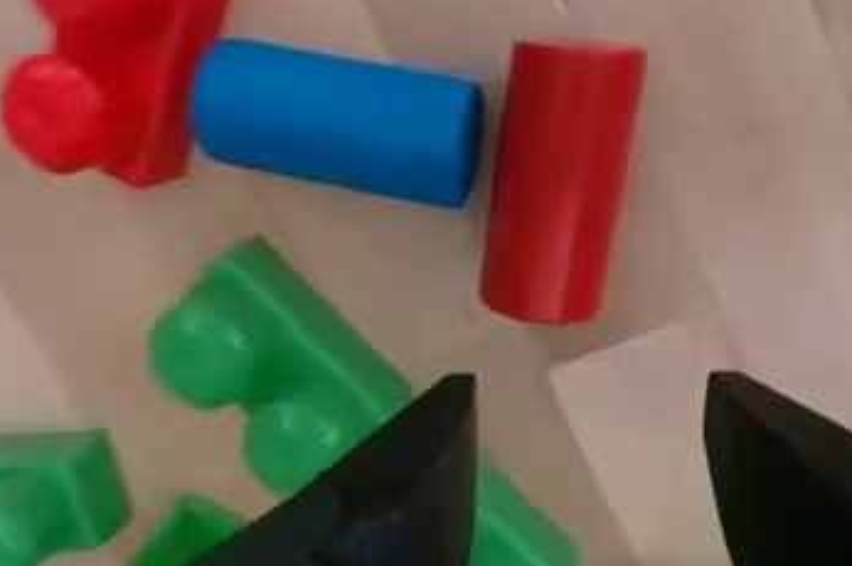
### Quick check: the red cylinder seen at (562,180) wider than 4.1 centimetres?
nope

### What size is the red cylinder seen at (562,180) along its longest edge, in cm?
That's around 6.0 centimetres.

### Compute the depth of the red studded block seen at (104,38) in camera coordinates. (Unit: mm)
Maybe 172 millimetres.

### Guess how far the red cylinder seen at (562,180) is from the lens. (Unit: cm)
That's 16.7 centimetres.

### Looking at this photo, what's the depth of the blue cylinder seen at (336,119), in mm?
Maybe 171 millimetres.

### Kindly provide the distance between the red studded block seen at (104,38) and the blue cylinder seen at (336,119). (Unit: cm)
My estimate is 5.4 centimetres.

